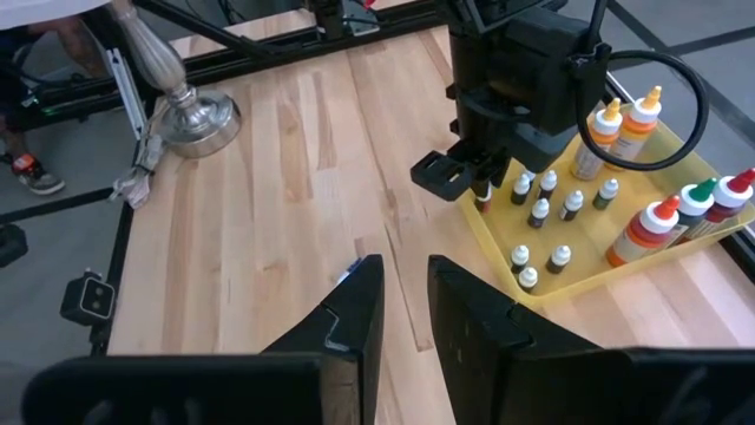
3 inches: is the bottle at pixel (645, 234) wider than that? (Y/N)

N

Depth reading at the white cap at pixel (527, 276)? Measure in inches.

15.8 inches

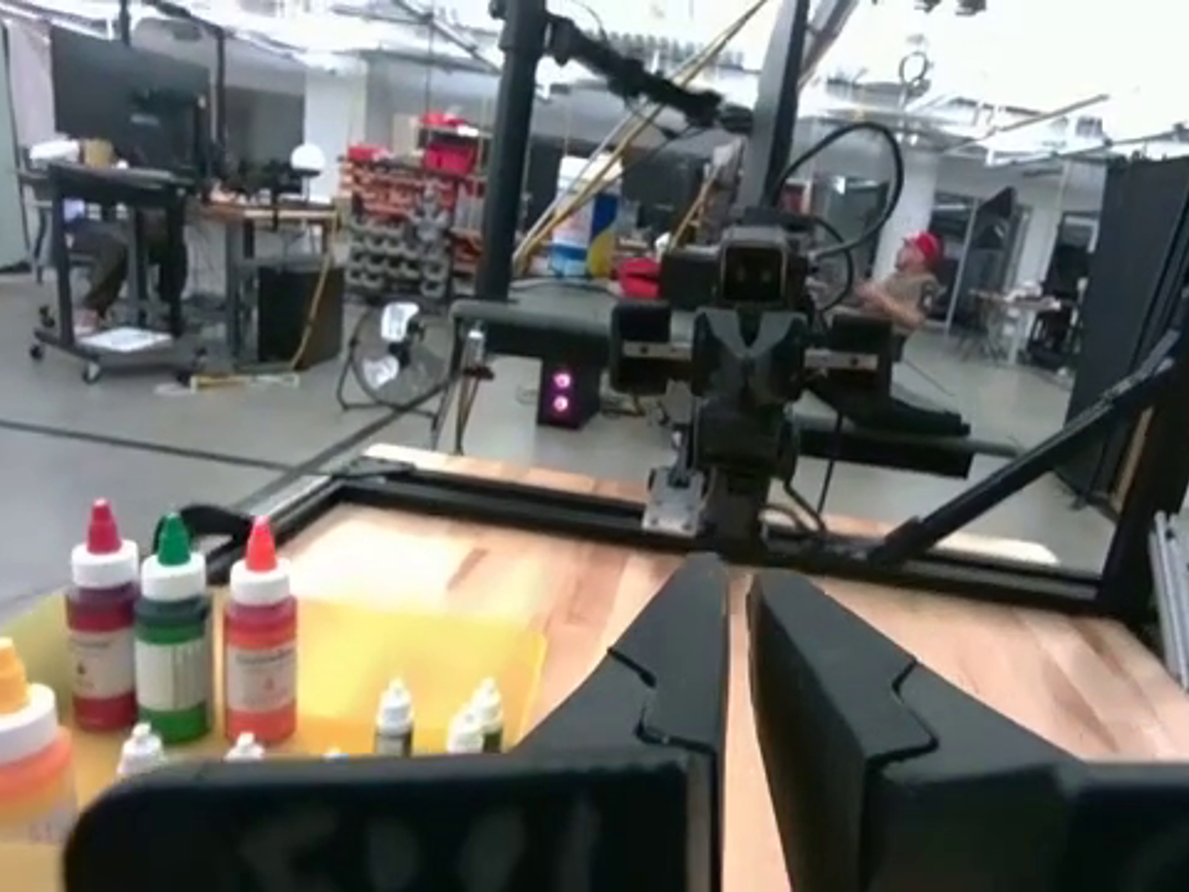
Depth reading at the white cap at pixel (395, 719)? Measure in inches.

16.0 inches

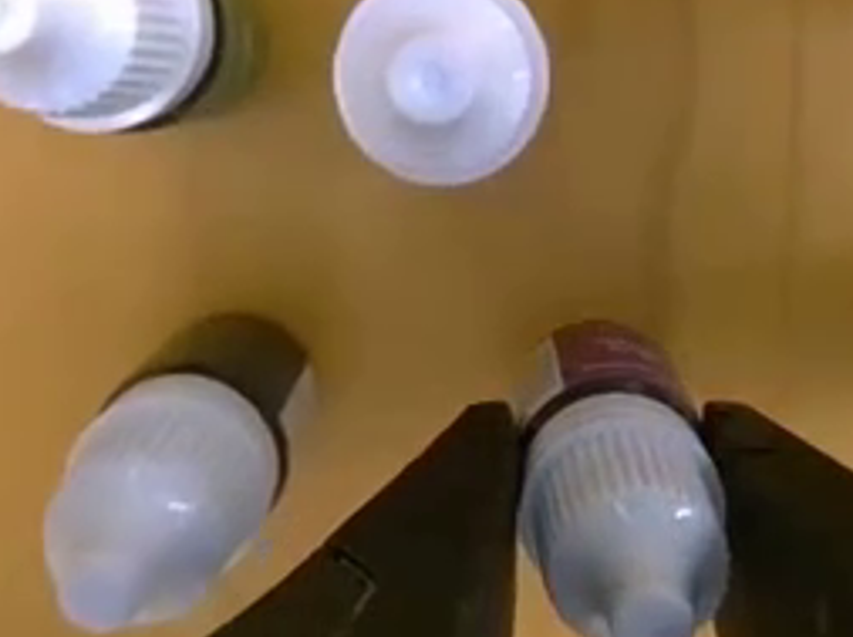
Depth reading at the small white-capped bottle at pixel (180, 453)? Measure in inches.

3.5 inches

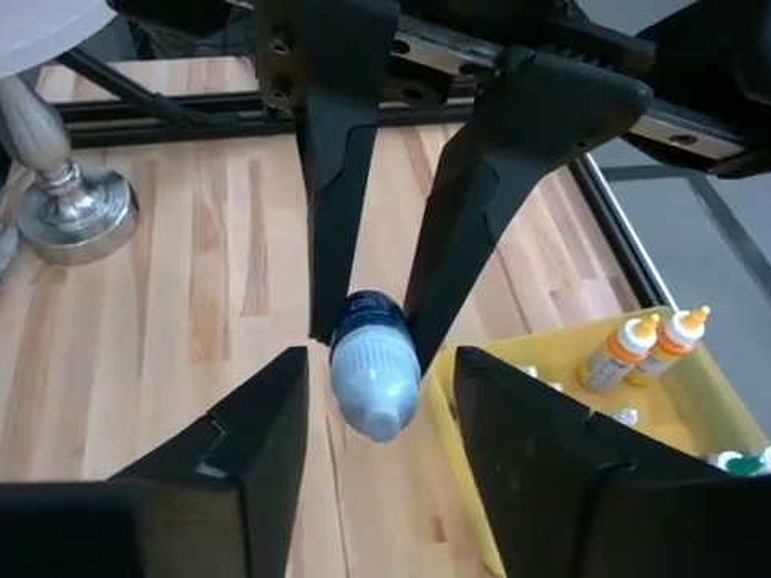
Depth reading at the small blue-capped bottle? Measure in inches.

3.8 inches

